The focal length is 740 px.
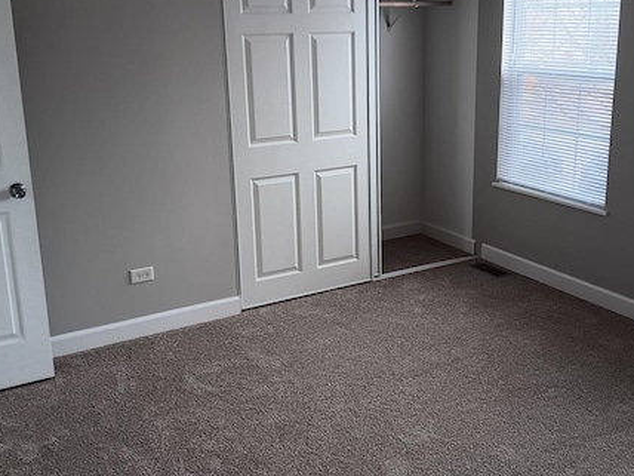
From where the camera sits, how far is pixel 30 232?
3.42 meters

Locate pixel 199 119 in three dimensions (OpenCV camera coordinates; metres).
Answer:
(-0.63, -0.64, 3.95)

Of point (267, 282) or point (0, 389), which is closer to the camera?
point (0, 389)

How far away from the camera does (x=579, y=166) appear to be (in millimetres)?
4251

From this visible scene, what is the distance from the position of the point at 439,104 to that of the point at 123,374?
117 inches

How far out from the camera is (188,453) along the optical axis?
2976 millimetres

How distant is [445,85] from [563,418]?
9.22 ft

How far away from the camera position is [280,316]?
425 centimetres

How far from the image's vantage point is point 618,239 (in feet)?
13.4

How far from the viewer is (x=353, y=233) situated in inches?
182

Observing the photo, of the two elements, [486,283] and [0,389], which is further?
[486,283]

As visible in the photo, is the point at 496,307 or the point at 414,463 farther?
the point at 496,307

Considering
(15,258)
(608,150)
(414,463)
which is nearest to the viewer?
(414,463)

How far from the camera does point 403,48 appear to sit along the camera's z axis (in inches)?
208

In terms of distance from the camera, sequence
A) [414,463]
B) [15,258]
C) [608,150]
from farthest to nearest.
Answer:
[608,150]
[15,258]
[414,463]

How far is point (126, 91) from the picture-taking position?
3.73 m

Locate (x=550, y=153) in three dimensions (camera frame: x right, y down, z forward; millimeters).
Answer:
(1428, -516, 4428)

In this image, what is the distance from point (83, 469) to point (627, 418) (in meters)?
2.21

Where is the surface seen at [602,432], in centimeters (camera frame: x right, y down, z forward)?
(117, 79, 300)

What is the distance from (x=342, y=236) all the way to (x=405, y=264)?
644 mm

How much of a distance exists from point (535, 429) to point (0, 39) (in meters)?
2.79

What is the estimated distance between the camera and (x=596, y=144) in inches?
162

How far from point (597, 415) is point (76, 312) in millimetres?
2573
